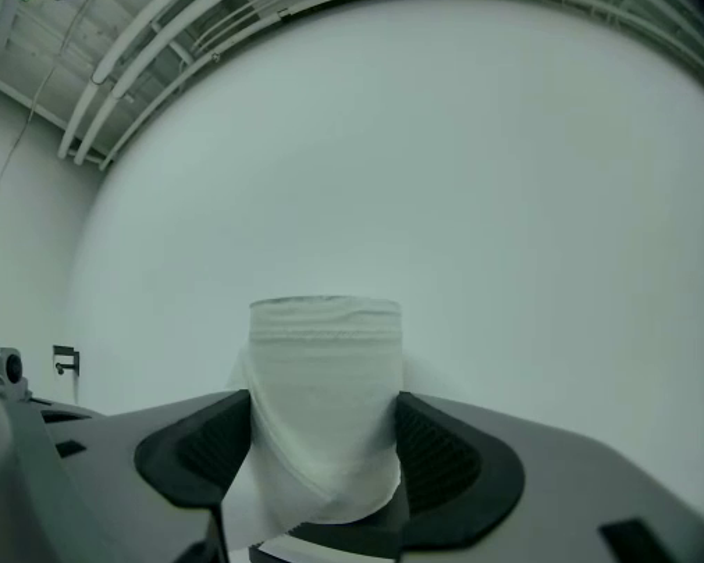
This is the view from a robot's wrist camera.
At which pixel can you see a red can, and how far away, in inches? I don't see any red can in this image.
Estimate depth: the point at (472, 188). 7.2 in
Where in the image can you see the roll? (324, 380)
